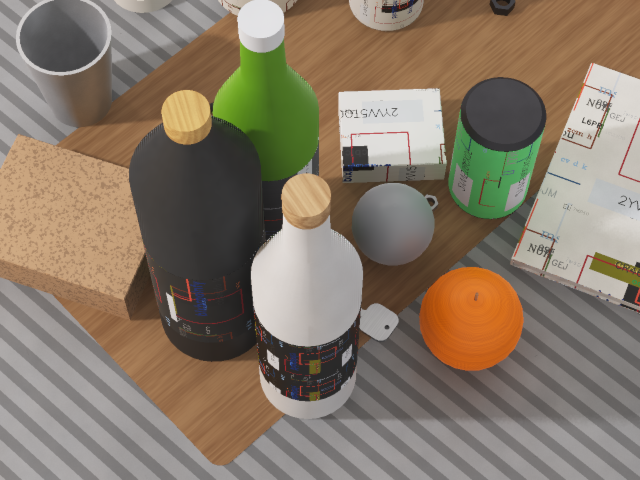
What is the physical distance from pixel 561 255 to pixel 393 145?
164 mm

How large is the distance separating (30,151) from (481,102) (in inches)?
14.48

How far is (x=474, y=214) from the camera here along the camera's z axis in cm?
124.1

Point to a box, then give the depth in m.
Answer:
[70,227], 1.196 m

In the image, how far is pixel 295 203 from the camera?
3.000 ft

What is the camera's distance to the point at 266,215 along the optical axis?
1.14 m

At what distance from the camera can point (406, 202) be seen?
3.874 ft

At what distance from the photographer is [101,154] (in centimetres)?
127.3

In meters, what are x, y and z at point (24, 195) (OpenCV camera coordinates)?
(-0.237, -0.036, 1.209)

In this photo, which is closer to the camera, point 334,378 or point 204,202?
point 204,202

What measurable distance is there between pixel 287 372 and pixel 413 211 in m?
0.18

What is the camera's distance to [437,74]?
1.31m

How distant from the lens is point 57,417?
1171 millimetres

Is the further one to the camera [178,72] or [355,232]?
[178,72]

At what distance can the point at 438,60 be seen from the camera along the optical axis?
4.317 ft

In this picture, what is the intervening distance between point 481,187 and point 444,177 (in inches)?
2.83

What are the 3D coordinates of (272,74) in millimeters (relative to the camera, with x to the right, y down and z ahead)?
(-32, -111, 1008)

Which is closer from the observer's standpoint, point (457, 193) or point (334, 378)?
point (334, 378)

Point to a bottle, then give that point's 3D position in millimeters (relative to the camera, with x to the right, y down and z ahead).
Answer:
(200,226), at (-78, -9, 981)
